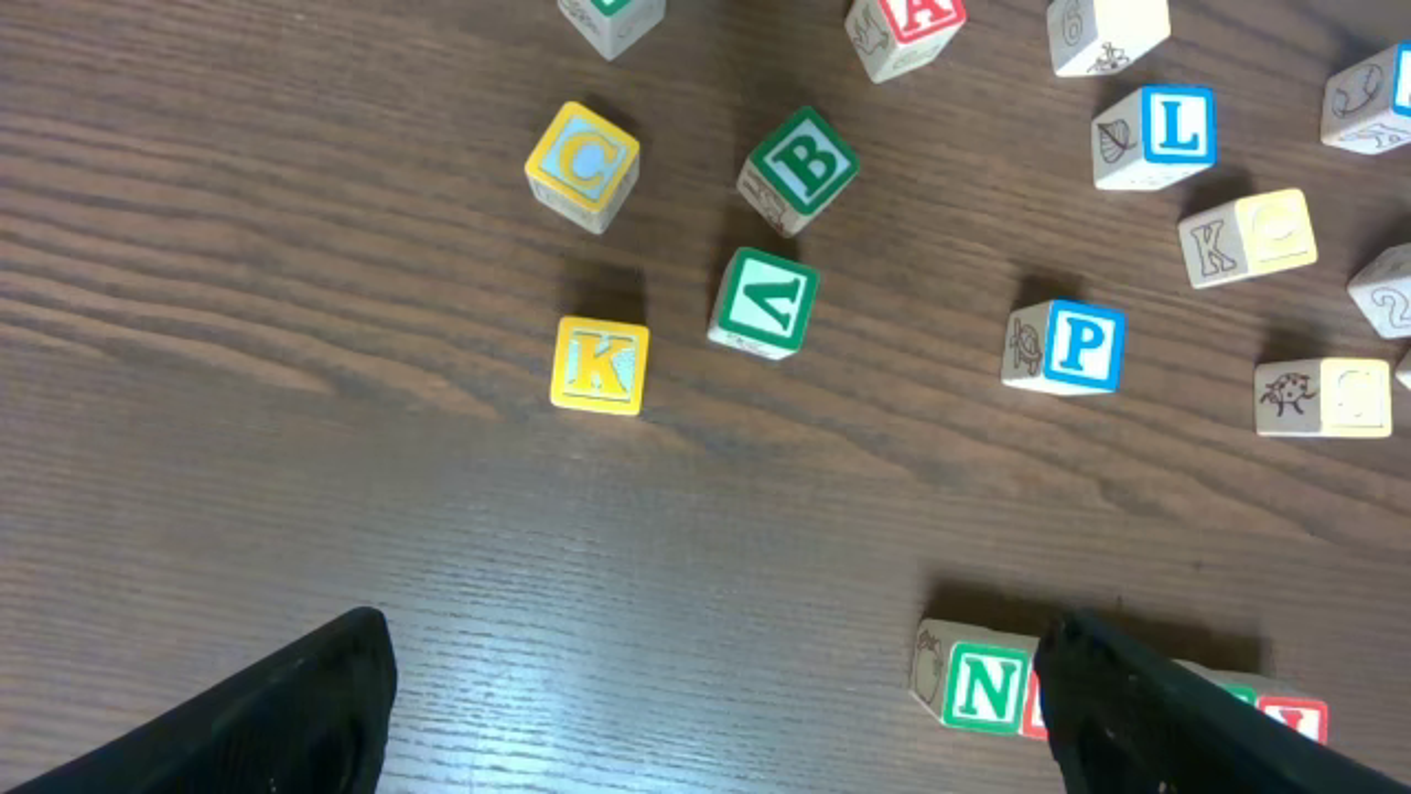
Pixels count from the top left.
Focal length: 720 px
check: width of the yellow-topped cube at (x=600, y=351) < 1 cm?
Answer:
no
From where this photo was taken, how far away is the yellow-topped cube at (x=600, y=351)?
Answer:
Somewhere near 24.0 cm.
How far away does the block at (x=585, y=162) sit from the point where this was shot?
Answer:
Roughly 24.3 cm.
